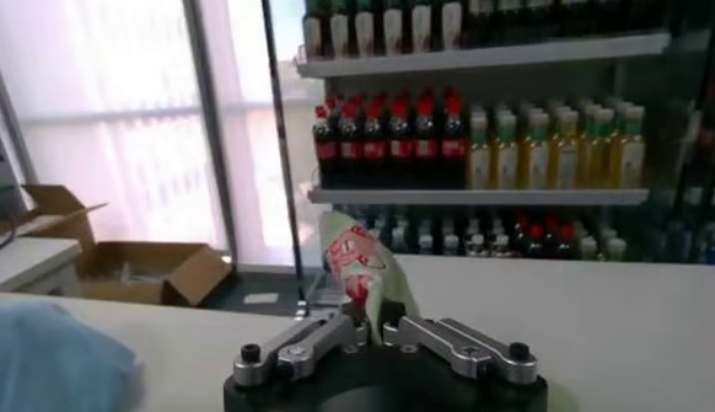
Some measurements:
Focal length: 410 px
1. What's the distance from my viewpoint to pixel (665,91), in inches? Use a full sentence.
From the lens, pixel (665,91) is about 37.9in away.
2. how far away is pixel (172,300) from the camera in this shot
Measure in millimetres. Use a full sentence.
The camera is separated from pixel (172,300) by 1845mm.
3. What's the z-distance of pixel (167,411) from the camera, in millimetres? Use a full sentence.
The range from the camera to pixel (167,411) is 378mm.
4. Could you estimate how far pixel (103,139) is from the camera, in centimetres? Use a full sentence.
Seen from the camera, pixel (103,139) lies at a depth of 205.3cm.
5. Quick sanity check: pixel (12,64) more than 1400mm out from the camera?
yep
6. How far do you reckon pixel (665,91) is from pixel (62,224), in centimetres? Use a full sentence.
Pixel (62,224) lies at a distance from pixel (665,91) of about 249.5cm.
